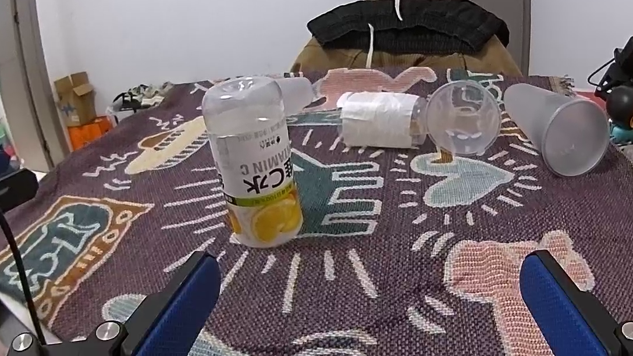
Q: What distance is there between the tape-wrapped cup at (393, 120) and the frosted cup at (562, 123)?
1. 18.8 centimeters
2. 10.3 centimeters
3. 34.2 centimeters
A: 1. 18.8 centimeters
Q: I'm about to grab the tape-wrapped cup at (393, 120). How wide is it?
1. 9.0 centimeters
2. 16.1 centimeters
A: 1. 9.0 centimeters
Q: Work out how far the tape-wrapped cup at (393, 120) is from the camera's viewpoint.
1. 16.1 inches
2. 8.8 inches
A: 1. 16.1 inches
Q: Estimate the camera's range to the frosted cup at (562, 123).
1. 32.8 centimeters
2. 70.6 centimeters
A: 1. 32.8 centimeters
